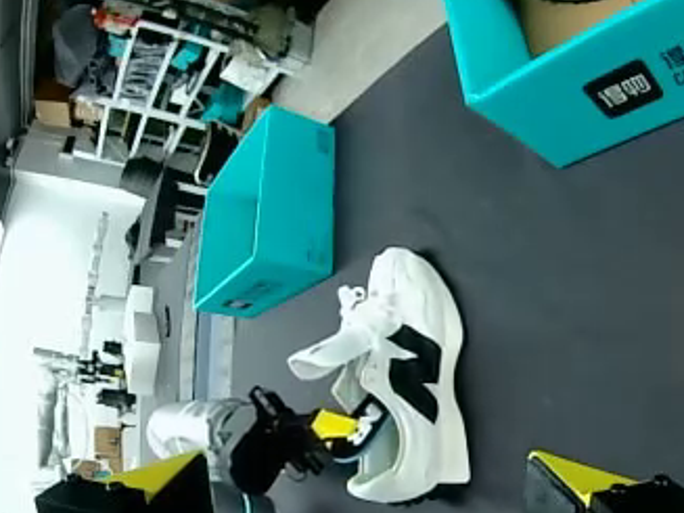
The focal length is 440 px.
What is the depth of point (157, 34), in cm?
270.5
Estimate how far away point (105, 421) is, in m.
3.867
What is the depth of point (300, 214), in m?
0.699
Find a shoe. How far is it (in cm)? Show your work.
Pixel: (400, 338)
Opposite edges: (350, 287), (441, 482)
Apparent span = √((441 − 350)² + (482 − 287)²) = 215 px
Physical span ≈ 23.5 cm
Depth = focal length × physical span / apparent span = 440 × 23.5 / 215 = 48.1 cm
